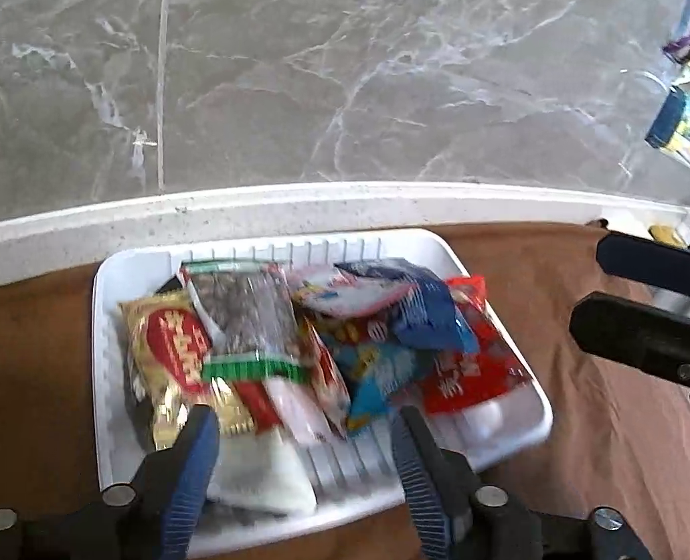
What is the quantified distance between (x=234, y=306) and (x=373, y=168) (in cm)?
17.7

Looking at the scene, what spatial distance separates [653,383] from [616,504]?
0.18 metres

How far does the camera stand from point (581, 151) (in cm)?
42.8

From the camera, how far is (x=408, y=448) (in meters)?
0.10

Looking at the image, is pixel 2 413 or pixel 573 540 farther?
pixel 2 413

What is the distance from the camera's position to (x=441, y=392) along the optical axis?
0.26 metres

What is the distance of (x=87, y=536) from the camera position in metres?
0.05

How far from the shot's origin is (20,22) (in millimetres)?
132

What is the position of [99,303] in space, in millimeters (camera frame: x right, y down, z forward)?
(-152, 13, 225)

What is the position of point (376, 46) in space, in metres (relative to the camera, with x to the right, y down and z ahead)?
(0.024, -0.158, 0.247)

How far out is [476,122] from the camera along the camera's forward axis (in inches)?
13.14

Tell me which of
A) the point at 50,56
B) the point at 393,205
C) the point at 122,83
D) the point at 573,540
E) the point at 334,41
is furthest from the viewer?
the point at 393,205

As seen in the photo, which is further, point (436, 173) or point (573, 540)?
point (436, 173)

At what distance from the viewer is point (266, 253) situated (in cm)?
30.4

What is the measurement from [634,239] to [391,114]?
0.672 feet

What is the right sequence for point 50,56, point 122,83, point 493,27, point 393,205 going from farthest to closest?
point 393,205 → point 493,27 → point 122,83 → point 50,56

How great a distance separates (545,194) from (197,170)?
38.7 cm

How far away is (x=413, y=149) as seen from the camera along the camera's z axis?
0.33m

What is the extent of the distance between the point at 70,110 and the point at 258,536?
0.25 meters

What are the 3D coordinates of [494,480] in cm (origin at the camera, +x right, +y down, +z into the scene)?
(10.6, 13.4, 24.6)

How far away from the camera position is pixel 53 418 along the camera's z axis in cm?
18.9

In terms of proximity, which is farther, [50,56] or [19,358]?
[19,358]

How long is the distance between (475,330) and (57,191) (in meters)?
0.29
